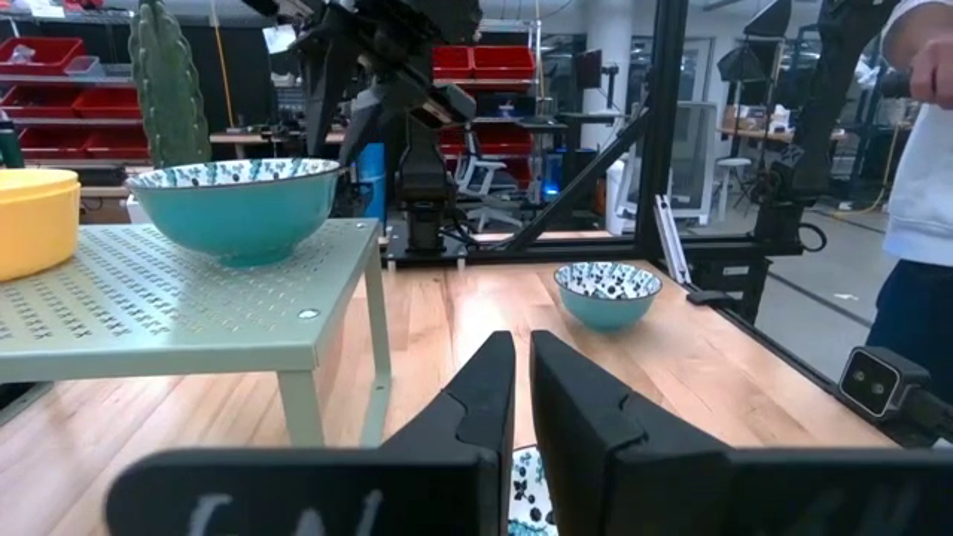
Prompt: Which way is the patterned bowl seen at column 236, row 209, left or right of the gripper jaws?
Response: Left for the patterned bowl seen at column 236, row 209.

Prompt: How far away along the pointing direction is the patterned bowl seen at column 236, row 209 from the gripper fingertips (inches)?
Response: About 6.0 in along the axis.

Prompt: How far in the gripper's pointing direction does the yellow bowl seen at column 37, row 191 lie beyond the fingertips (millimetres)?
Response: That'd be 175 mm.

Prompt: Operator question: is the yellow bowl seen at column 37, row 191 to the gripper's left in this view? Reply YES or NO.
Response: YES

